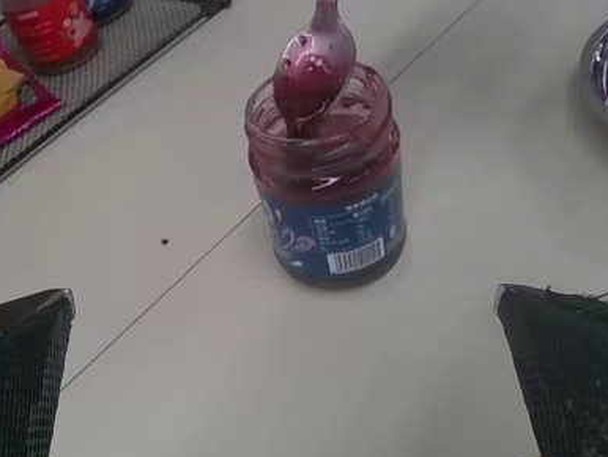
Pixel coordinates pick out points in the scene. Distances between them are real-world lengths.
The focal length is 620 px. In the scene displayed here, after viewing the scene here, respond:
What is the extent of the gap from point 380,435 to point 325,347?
0.043 m

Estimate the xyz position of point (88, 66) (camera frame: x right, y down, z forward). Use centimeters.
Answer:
(-15.6, -11.8, 44.4)

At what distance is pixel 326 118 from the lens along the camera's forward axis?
8.71 inches

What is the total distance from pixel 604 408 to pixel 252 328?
0.640 ft

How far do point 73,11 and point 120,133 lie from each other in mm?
113

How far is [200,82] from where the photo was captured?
405mm

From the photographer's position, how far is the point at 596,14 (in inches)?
14.76

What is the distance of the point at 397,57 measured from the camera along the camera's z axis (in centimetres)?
38.4

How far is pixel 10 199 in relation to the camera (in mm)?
354

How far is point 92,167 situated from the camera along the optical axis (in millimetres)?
362

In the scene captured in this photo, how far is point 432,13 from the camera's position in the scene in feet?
1.347

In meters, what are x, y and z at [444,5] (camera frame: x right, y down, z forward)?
(0.089, -0.143, 0.415)

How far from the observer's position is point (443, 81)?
1.178ft

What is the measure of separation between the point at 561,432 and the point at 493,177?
0.741ft

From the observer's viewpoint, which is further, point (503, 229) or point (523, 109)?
point (523, 109)

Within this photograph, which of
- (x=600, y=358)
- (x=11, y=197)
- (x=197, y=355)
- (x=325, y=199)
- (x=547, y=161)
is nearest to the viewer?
(x=600, y=358)

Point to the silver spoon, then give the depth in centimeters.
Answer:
(318, 30), 21.1 centimeters

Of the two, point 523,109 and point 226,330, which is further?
point 523,109
